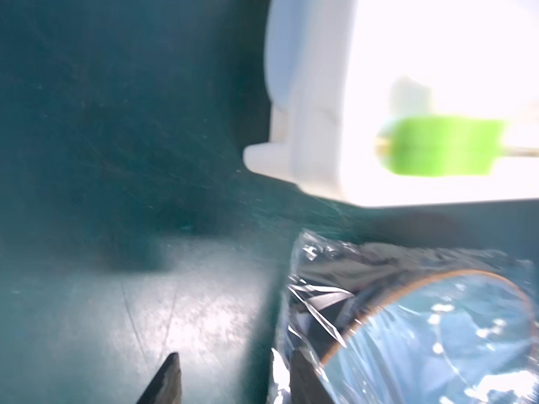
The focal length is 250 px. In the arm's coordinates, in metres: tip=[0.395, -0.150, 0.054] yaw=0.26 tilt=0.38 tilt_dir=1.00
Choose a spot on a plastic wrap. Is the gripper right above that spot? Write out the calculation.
Plastic wrap: at (426, 335)
Going straight down, the gripper lands at: (213, 286)
Offset right in the picture ≈ 0.118 m
Offset up in the picture ≈ -0.034 m
Picture right, in the arm's axes = (cos(yaw), sin(yaw)) = (cos(0.26), sin(0.26)) = (0.966, 0.257)
Picture up, in the arm's axes = (-sin(yaw), cos(yaw)) = (-0.257, 0.966)
Move = offset right × picture right + offset up × picture up = 0.118 × (0.966, 0.257) + (-0.034) × (-0.257, 0.966) = (0.123, -0.003) m
Goal = tip + move = (0.395, -0.150) + (0.123, -0.003) = (0.518, -0.153) m
Distance to move = √(0.123² + (-0.003)²) = 0.123 m
Lined up (within 0.02 m)? 0.123 ≥ 0.02, so no
